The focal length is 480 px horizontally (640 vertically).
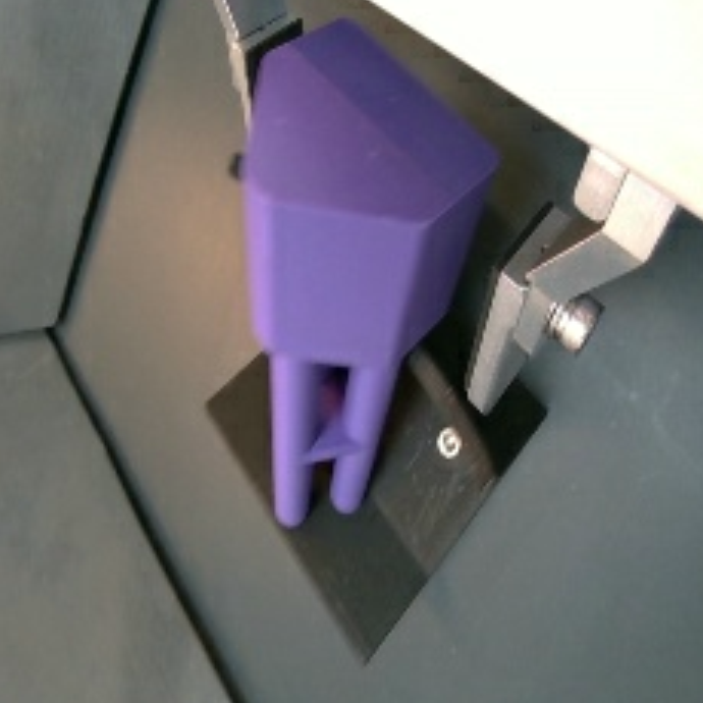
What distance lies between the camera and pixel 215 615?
0.304 m

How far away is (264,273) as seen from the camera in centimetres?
11.0

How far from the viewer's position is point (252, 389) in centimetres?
24.5

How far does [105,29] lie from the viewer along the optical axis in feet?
0.951

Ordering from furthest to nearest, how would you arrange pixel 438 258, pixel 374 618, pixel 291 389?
pixel 374 618
pixel 291 389
pixel 438 258

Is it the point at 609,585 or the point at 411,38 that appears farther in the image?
the point at 411,38

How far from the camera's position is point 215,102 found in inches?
10.73

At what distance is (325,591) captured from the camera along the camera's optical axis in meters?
0.210

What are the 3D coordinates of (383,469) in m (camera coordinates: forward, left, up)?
(0.223, -0.015, -0.041)

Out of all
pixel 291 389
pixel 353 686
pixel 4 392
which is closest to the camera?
pixel 291 389

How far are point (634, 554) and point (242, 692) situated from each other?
9.20 inches

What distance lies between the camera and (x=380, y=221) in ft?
0.322

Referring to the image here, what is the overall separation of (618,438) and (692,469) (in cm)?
2.4

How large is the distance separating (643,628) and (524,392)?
78mm

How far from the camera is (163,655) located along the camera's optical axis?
29.6 cm

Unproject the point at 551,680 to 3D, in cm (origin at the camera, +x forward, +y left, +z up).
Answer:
(19.6, -8.3, -10.2)

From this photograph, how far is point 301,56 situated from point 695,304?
5.68 inches

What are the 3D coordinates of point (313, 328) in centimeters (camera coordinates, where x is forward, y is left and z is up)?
(12.2, 1.0, 0.4)

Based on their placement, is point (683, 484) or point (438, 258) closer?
point (438, 258)

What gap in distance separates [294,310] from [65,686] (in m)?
0.286

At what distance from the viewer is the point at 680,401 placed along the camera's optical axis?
0.546 ft

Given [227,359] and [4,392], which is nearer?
[227,359]

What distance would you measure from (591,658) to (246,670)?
0.657 feet
